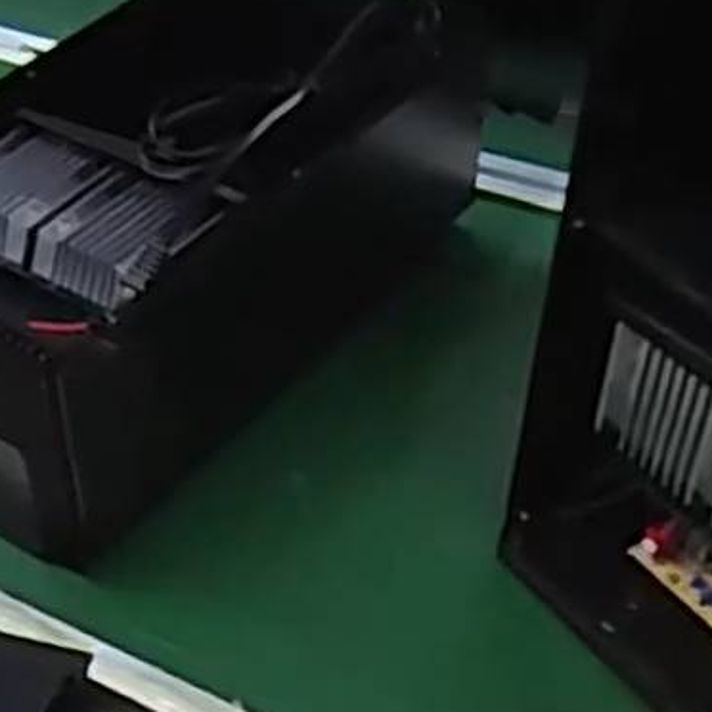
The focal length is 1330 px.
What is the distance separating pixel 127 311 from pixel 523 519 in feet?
0.676

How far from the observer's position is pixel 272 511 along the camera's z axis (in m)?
0.657

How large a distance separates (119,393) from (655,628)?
0.829 ft

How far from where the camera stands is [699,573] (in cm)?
60.0

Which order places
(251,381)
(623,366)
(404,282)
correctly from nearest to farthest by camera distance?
(623,366), (251,381), (404,282)

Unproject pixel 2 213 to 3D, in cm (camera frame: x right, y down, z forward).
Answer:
(-17.2, -7.0, 63.8)

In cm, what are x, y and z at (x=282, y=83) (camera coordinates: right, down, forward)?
(-3.7, -13.6, 66.6)

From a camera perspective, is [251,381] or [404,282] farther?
[404,282]

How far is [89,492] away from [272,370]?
0.485 feet

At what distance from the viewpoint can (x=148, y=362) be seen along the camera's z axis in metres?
0.589

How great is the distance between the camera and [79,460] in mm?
565

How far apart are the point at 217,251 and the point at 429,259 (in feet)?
0.616

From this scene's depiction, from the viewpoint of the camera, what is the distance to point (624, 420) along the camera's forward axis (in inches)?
22.02

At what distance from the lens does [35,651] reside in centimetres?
44.7

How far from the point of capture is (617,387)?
0.554 m

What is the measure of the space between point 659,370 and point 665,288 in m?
0.048

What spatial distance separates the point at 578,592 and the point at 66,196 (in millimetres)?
310

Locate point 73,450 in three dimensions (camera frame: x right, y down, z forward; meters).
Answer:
(-0.120, 0.040, 0.559)

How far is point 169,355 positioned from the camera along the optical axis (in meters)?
0.606

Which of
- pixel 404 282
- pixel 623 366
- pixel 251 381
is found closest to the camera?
pixel 623 366

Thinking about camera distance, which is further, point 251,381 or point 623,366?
point 251,381

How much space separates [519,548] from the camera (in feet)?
2.050
